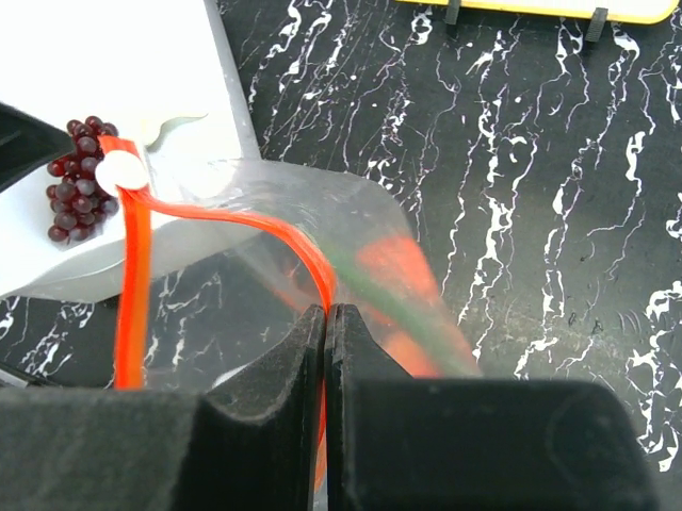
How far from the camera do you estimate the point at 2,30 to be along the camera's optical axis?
0.584 m

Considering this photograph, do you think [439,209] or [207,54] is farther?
[439,209]

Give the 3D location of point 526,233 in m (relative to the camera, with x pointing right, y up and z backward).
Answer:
(0.179, 0.021, -0.439)

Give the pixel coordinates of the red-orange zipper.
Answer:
(221, 218)

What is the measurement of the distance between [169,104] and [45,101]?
7.47 inches

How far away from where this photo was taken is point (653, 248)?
15.94 inches

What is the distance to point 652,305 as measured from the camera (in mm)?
393

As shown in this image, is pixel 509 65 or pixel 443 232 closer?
pixel 443 232

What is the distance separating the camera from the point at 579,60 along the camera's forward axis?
0.473 m

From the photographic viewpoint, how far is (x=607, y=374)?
1.272ft

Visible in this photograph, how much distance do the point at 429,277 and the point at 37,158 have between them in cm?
33.0

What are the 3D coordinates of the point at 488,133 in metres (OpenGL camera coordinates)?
(0.154, 0.127, -0.477)

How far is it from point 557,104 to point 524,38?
0.294 ft

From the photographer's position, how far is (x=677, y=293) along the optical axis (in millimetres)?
390

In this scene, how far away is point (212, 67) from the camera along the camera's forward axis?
41.1 centimetres

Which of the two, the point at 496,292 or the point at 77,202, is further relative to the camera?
the point at 77,202

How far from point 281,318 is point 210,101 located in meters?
0.301

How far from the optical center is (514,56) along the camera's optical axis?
49.4 centimetres
